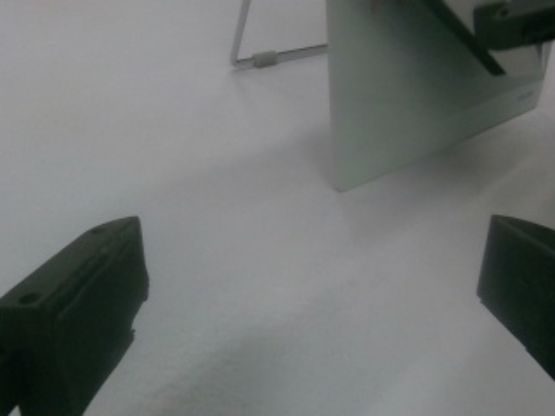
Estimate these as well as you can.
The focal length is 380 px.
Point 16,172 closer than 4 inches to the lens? no
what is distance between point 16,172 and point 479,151 About 11.0 inches apart.
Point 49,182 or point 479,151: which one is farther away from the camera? It's point 479,151.
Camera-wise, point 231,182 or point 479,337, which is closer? point 479,337
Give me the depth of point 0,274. Roughly 6.0 inches.
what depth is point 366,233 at Point 366,233 sits about 7.5 inches away.
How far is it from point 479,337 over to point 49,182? About 8.5 inches.
